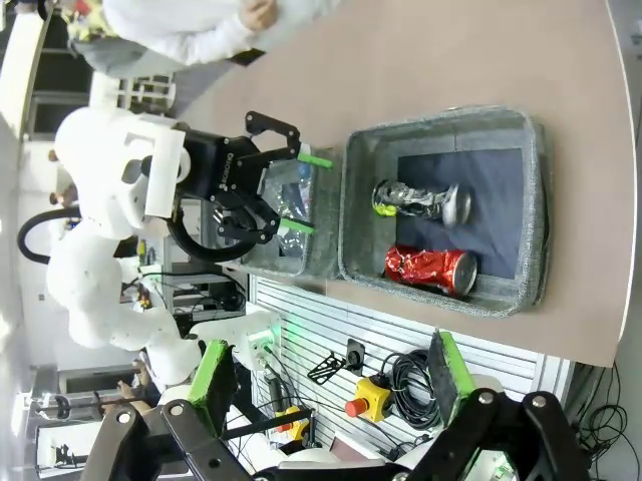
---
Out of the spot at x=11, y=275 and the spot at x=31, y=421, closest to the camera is the spot at x=31, y=421.
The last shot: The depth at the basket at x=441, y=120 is 0.403 meters.
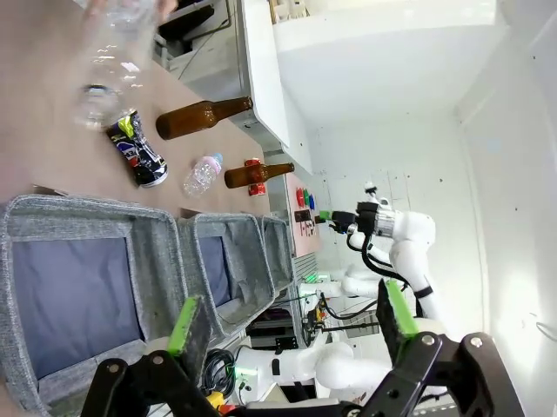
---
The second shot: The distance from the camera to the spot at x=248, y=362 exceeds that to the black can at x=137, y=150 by 0.507 meters.
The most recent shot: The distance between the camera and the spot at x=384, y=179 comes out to 3.493 meters.
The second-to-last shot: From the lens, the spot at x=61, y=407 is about 1.745 meters away.
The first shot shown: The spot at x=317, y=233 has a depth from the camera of 0.570 meters.
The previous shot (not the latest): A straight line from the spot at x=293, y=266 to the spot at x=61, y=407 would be 2.138 meters long.
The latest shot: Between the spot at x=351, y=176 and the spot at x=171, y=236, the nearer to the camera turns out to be the spot at x=171, y=236.
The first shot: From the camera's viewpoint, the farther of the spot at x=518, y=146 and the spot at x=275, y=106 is the spot at x=275, y=106.
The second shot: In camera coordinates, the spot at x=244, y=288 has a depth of 0.769 meters.
